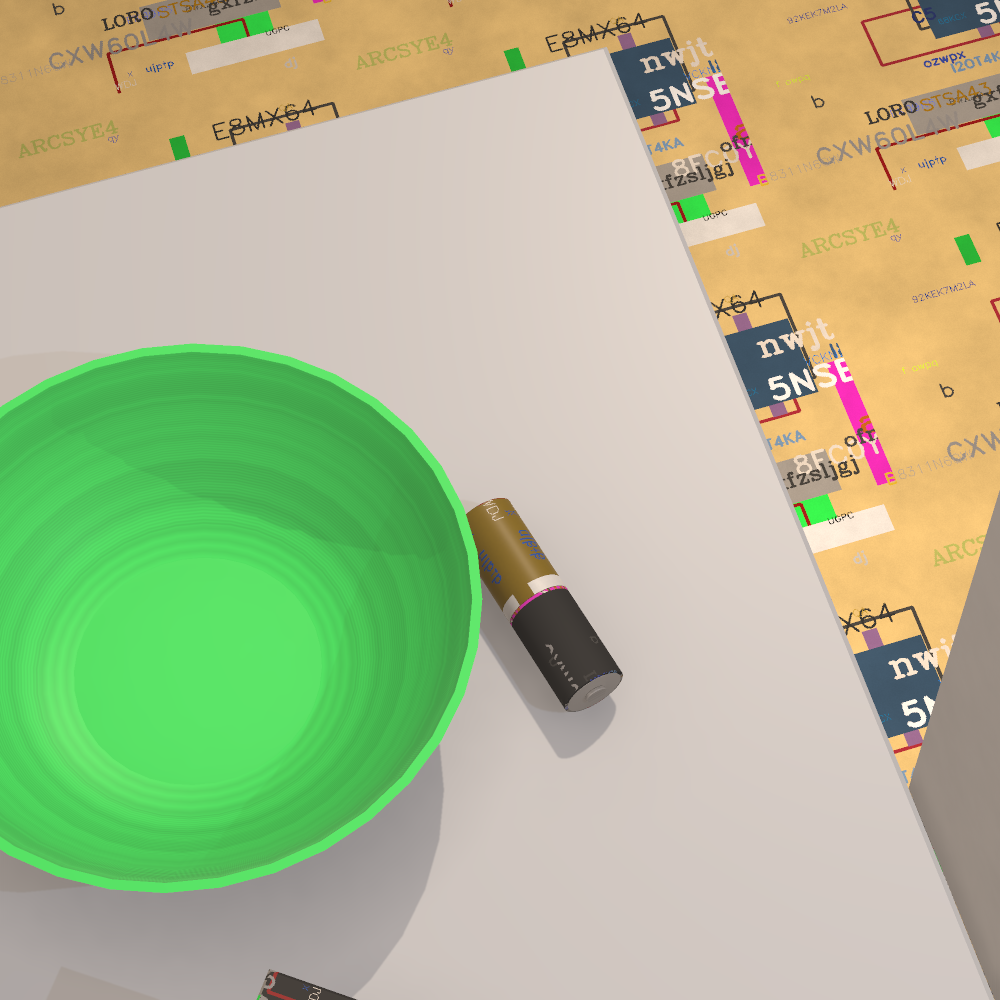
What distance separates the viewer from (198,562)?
2.861ft

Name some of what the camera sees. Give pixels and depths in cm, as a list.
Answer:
- battery (541, 608): 84.4 cm

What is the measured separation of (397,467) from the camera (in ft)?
2.774

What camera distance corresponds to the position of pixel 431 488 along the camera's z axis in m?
0.835

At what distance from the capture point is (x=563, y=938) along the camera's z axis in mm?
816

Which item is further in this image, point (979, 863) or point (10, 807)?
point (979, 863)

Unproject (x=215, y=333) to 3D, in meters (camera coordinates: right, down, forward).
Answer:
(-0.095, -0.056, 0.916)

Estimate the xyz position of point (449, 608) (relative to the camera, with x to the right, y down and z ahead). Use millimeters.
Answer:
(-15, 33, 826)

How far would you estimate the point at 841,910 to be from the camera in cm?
81.8

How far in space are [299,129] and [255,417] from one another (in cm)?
13.7

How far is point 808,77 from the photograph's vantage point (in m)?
2.079

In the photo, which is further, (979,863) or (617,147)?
(979,863)

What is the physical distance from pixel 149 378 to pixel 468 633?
5.40 inches

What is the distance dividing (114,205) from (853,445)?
1.063 meters

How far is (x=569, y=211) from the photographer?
93.6cm

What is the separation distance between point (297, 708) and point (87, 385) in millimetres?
120

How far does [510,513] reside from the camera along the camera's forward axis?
2.827 feet

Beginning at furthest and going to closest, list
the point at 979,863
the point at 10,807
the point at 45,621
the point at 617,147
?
the point at 979,863, the point at 617,147, the point at 45,621, the point at 10,807
